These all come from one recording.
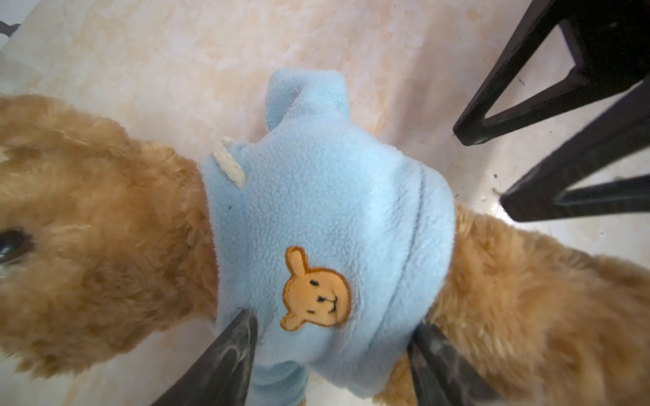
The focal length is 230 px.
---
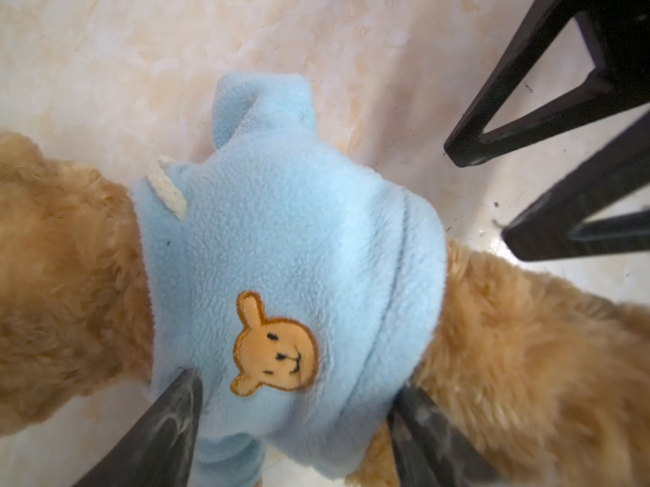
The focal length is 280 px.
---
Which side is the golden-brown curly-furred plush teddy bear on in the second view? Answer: Left.
